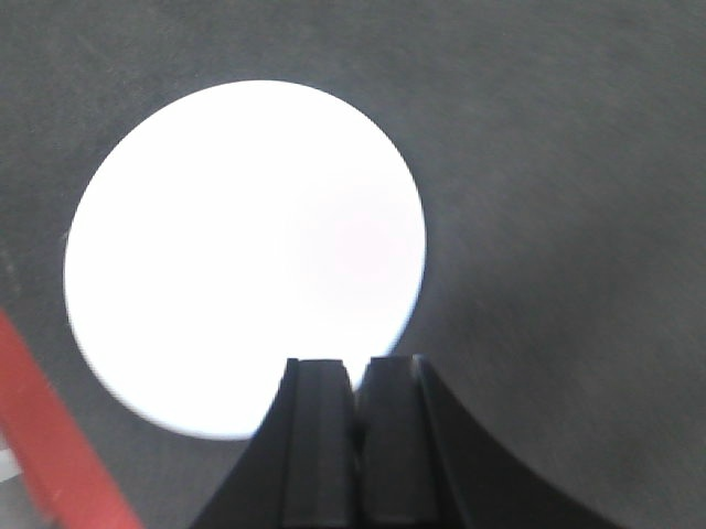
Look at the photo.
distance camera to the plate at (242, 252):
11.9 in
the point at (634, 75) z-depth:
11.6 in
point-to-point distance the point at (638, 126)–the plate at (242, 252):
8.7 in
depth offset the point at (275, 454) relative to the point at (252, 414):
-7.3 in
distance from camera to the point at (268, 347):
11.1 in
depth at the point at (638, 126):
11.2 in
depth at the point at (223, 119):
12.6 in
